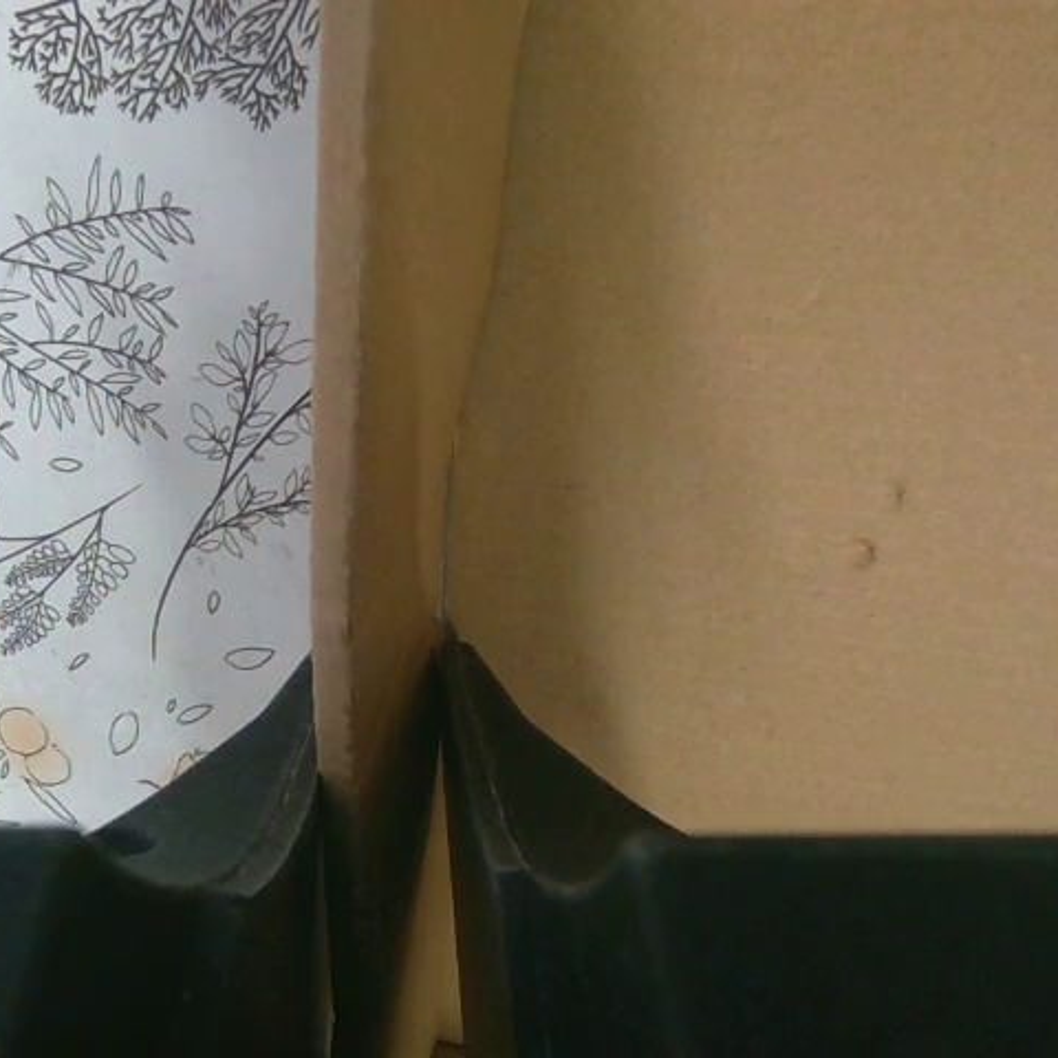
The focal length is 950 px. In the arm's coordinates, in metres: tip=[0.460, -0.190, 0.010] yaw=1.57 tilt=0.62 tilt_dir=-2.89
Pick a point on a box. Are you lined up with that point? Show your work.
Box: pixel (911, 441)
Going straight down, the gripper lands at: (408, 647)
Error right in the image ≈ 0.071 m
Error up in the image ≈ 0.036 m
Image right, in the arm's axes = (cos(yaw), sin(yaw)) = (cos(1.57), sin(1.57)) = (0.001, 1.000)
Image up, in the arm's axes = (-sin(yaw), cos(yaw)) = (-1.000, 0.001)
Move = error right × image right + error up × image up = 0.071 × (0.001, 1.000) + 0.036 × (-1.000, 0.001) = (-0.036, 0.071) m
New position = tip + move = (0.460, -0.190) + (-0.036, 0.071) = (0.424, -0.119) m
Length of the move = √((-0.036)² + 0.071²) = 0.080 m
Lined up (within 0.02 m)? 0.080 ≥ 0.02, so no
